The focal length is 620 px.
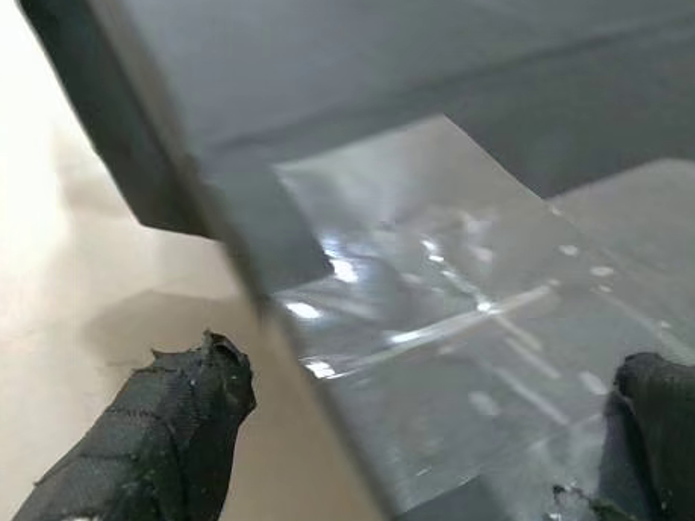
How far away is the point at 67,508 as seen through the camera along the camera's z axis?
2.41 inches

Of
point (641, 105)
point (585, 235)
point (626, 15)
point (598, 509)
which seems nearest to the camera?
point (598, 509)

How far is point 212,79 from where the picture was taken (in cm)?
21.8

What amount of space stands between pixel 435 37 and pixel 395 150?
0.08 metres

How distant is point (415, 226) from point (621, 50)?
118 millimetres

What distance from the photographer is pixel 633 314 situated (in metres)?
0.12

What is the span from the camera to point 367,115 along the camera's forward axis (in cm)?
19.5

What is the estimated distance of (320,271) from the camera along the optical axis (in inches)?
5.65

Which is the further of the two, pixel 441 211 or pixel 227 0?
pixel 227 0

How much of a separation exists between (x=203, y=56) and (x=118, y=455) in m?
0.19

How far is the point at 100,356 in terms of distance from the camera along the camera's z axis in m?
1.03

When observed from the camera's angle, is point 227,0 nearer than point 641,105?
No

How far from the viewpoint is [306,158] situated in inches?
7.10

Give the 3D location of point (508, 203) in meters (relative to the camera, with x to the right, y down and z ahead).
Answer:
(0.041, -0.014, 0.156)

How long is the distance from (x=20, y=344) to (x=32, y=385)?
4.05 inches

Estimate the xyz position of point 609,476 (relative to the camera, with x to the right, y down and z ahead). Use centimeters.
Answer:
(4.1, 3.4, 9.2)

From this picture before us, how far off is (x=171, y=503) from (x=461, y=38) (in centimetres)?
20.2

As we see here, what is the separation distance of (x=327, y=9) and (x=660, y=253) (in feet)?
0.58

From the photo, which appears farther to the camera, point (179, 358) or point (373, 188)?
point (373, 188)

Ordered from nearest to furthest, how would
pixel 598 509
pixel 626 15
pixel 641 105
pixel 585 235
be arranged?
pixel 598 509 → pixel 585 235 → pixel 641 105 → pixel 626 15

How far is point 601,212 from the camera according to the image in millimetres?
150

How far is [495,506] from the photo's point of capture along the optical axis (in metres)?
0.10

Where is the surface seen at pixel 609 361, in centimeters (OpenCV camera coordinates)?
(5.2, 2.0, 11.6)
